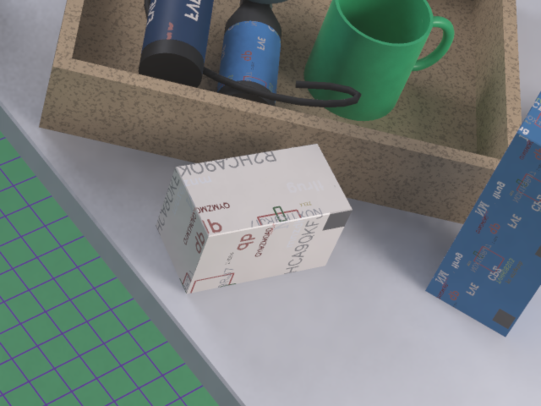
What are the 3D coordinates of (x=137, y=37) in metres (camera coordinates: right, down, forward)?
(-0.118, -0.147, 1.419)

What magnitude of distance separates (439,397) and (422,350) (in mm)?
44

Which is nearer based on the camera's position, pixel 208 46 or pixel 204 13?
pixel 204 13

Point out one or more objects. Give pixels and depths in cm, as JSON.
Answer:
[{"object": "bottle", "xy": [251, 51], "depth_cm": 137.3}, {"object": "box", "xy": [252, 216], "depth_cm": 122.6}]

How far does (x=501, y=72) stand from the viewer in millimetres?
1420

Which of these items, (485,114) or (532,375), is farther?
(485,114)

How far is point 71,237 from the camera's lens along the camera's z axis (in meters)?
2.07

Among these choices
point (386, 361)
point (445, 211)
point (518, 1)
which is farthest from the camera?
point (518, 1)

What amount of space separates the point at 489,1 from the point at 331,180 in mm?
336

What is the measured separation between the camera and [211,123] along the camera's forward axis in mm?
1310

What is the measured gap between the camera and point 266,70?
1.37 m

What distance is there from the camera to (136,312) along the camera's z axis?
2.02m

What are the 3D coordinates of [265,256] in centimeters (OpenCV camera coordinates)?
(-0.4, 4.2, 126.3)

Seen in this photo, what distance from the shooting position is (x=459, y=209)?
137.1 cm

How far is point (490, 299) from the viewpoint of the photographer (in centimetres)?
129.8

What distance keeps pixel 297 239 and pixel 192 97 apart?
145 mm

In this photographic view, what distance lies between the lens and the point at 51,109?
1310 mm

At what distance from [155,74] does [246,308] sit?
0.21m
